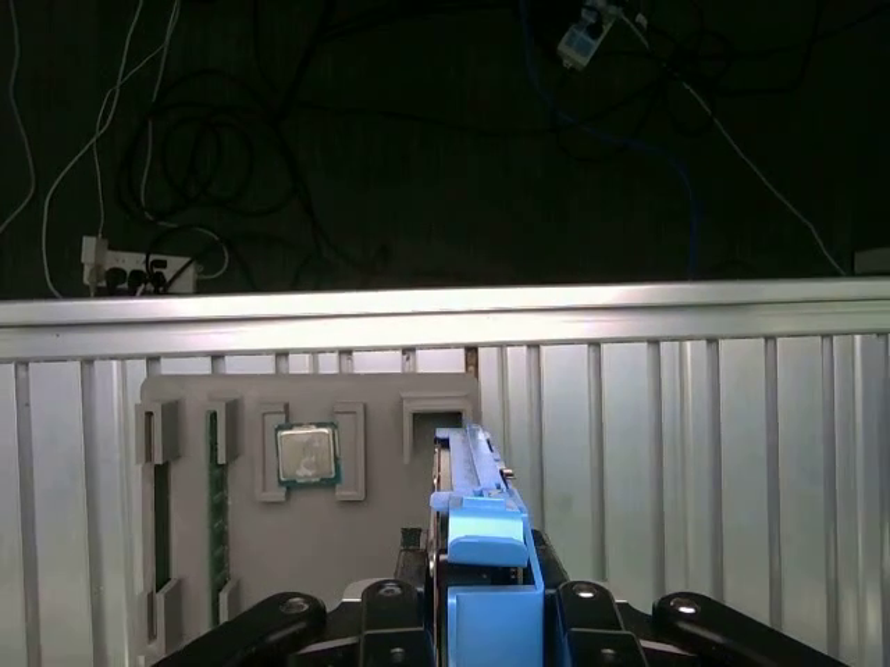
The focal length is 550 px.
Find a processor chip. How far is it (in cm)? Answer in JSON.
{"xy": [308, 445], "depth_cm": 32.7}
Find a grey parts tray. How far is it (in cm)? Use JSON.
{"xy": [232, 538], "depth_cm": 33.6}
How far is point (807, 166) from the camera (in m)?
1.240
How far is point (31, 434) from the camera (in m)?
0.339
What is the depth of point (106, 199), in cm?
115.6
